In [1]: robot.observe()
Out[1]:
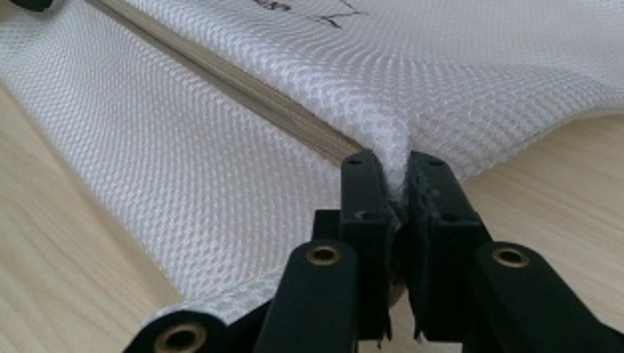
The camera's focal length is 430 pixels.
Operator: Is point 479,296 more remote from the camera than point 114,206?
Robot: Nope.
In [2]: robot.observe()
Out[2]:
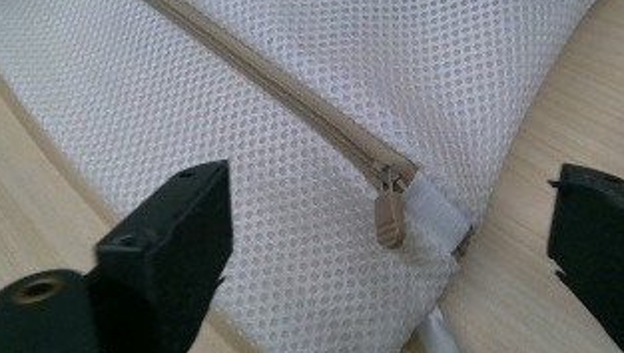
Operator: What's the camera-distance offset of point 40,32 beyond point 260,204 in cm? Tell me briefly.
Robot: 7.8 centimeters, approximately.
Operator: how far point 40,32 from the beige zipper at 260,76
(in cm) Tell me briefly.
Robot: About 13.3 centimeters apart.
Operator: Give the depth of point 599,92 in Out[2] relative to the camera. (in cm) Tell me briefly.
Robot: Roughly 18.9 centimeters.
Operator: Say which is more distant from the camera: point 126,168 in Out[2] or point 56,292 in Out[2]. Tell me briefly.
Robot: Point 126,168 in Out[2] is more distant.
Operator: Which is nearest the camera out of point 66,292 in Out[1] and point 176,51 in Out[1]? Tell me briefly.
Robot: Point 66,292 in Out[1] is the nearer one.
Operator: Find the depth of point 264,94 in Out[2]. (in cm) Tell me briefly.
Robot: It's 16.3 centimeters away.
